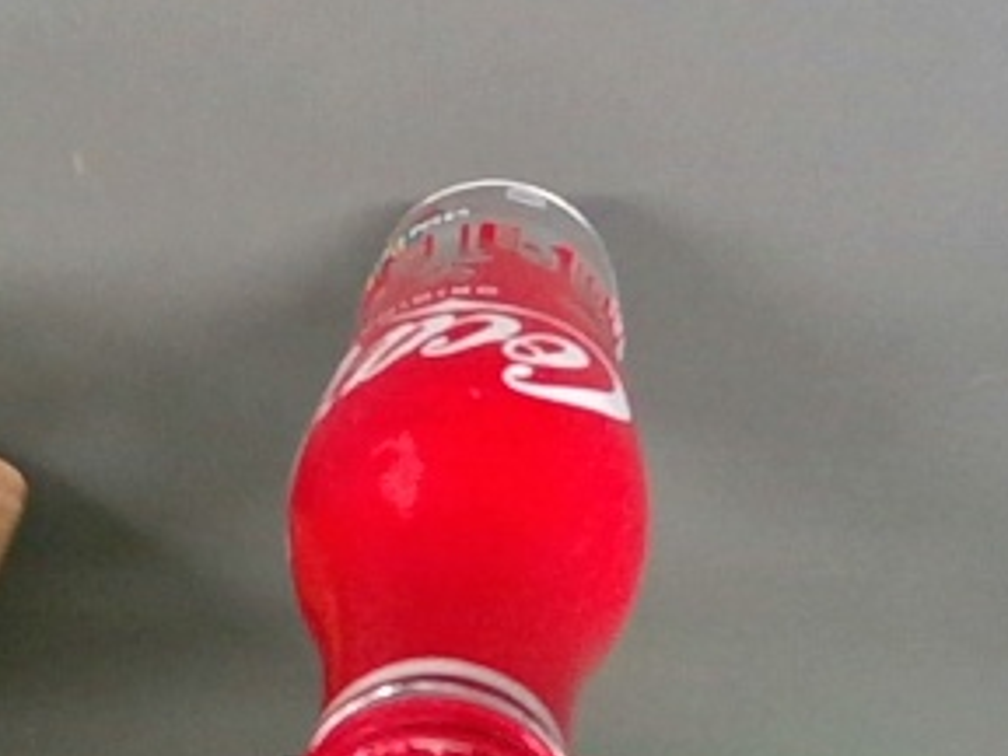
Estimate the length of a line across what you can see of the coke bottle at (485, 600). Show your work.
Real span: about 4.3 cm
Opposite edges: (300, 597), (633, 603)
Span in pixels = sqrt((633 - 300)^2 + (603 - 597)^2) = 333 px
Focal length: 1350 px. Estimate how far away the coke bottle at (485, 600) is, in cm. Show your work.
Distance = focal length * real span / span in pixels = 1350 * 4.3 / 333 = 17.4 cm
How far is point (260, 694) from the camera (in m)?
0.38
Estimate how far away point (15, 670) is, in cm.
37.8
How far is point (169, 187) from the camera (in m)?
0.32
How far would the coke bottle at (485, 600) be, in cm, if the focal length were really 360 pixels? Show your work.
Distance = focal length * real span / span in pixels = 360 * 4.3 / 333 = 4.6 cm
